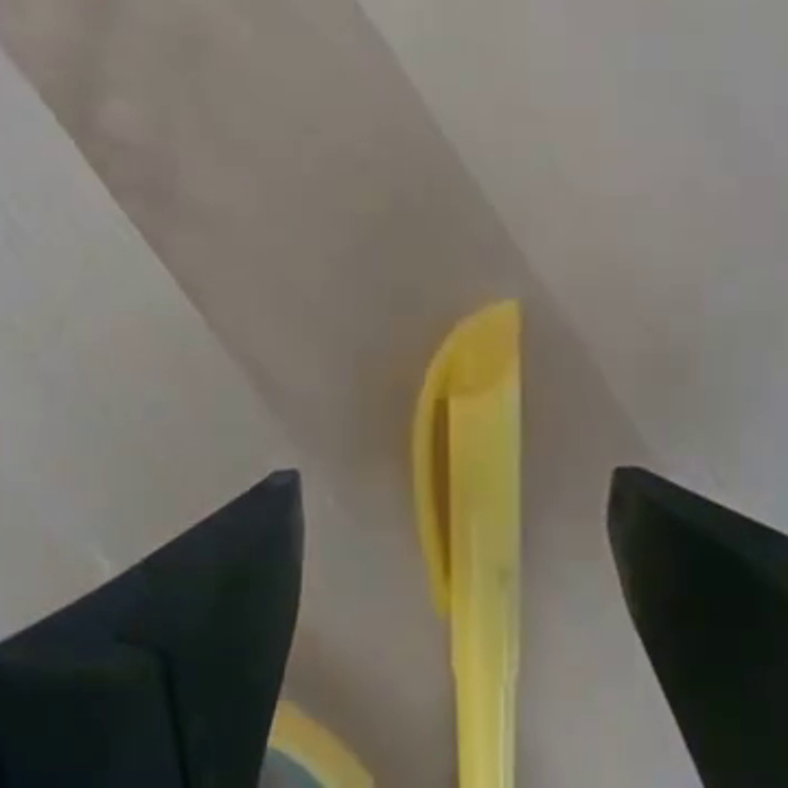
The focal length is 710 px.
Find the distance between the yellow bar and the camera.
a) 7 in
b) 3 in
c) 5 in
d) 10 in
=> c) 5 in
